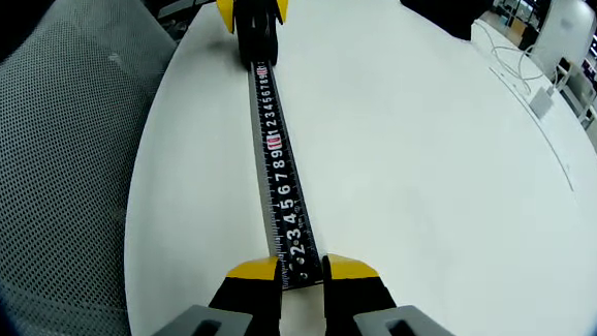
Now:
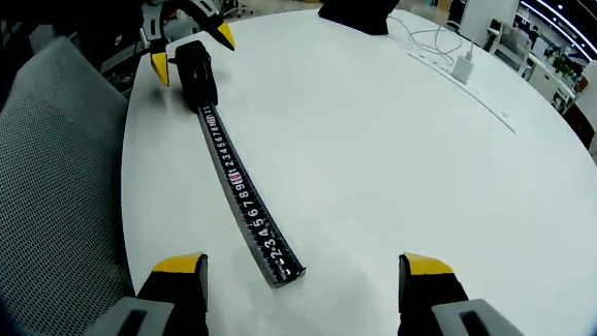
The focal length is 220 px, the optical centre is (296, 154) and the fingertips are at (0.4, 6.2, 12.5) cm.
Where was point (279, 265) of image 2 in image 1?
[297, 265]
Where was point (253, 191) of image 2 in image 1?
[290, 162]
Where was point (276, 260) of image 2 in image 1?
[295, 257]
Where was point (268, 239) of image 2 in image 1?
[292, 228]
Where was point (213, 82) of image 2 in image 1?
[274, 38]
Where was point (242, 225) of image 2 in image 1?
[265, 200]
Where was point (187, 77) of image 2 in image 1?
[244, 25]
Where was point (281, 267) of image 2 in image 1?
[298, 267]
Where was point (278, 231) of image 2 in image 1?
[307, 220]
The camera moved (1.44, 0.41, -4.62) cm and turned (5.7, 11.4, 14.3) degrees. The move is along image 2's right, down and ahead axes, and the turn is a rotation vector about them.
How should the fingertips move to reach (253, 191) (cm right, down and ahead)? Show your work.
In image 1: (290, 162)
Lens distortion: small
Corrected for the turn = (290, 162) rotated by (-5.7, -11.4, -14.3) degrees = (251, 191)
Disparity in x = 251 - 253 = -2 px, too small to triangulate
Estimated depth ≈ 18.5 cm
Right of the camera = (x - centre x) · depth / focal length = (253 - 296) · 18.5 / 220 = -3.6 cm
Down from the camera = (y - centre y) · depth / focal length = (191 - 154) · 18.5 / 220 = 3.1 cm
Offset = (right, down, depth) - fingertips = (-3.6, 3.1, 18.5) - (0.4, 6.2, 12.5) = (-4.0, -3.1, 6.0) cm
Would the fingertips close on that exact spot? no
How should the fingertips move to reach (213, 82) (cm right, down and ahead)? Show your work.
In image 1: (274, 38)
Lens distortion: too large to triangulate
Estimated depth ≈ 26.9 cm
Right of the camera ≈ -11.1 cm
Down from the camera ≈ -9.7 cm
Offset = (right, down, depth) - fingertips = (-11.1, -9.7, 26.9) - (0.4, 6.2, 12.5) = (-11.5, -15.9, 14.4) cm
Would the fingertips close on that exact spot? no
